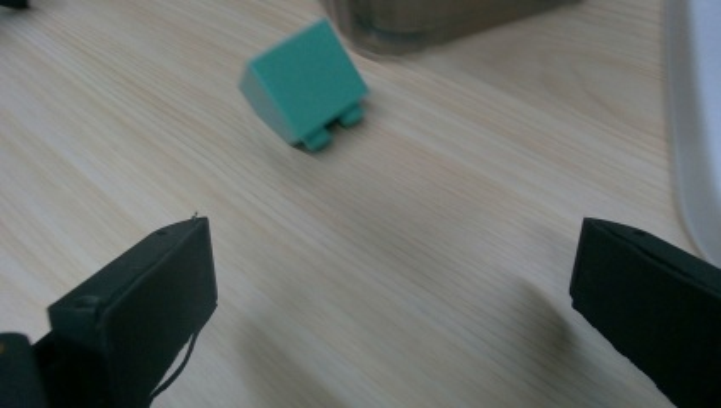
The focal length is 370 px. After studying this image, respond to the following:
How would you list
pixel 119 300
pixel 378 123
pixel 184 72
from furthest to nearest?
pixel 184 72, pixel 378 123, pixel 119 300

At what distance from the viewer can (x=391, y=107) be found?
0.469 feet

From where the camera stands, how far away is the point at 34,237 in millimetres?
125

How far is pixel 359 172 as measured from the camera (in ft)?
0.424

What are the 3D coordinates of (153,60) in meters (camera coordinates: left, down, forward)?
(0.094, -0.066, 0.168)

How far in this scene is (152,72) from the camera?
164mm

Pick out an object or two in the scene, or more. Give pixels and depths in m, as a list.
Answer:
- teal block [305,80]: 0.123 m

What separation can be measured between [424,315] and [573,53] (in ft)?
0.414

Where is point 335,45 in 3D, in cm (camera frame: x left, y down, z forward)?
(0.8, -5.4, 12.5)

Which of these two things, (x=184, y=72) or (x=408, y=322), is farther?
(x=184, y=72)

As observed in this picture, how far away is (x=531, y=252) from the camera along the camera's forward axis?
0.363 ft

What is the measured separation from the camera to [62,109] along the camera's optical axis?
0.156 meters

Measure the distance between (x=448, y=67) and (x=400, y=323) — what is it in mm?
105

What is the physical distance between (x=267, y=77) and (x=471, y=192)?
0.249ft

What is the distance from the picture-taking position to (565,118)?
0.443 ft

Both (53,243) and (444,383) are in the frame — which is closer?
(444,383)

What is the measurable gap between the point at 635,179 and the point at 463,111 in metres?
0.061

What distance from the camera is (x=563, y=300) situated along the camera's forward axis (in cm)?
10.3
